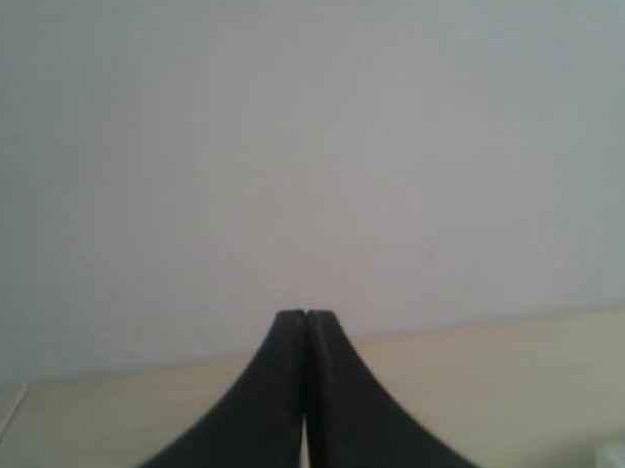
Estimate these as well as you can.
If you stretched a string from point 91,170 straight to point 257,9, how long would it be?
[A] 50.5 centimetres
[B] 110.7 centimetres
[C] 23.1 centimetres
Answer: C
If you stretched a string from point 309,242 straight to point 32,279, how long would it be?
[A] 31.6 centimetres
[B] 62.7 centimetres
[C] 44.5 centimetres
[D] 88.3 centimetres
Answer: A
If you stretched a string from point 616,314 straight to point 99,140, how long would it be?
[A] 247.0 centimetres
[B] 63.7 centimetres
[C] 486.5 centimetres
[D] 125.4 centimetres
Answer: B
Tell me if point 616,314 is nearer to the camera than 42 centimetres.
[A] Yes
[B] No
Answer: B
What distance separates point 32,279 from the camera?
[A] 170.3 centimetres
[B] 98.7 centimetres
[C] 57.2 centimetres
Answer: C
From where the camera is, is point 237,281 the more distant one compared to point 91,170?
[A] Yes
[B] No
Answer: A
